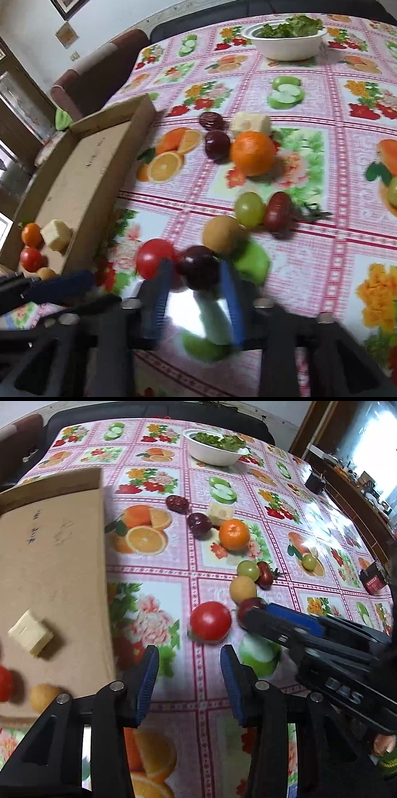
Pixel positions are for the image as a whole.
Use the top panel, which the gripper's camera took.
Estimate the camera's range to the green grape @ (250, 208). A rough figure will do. 0.13 m
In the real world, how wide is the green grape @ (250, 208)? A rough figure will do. 0.02 m
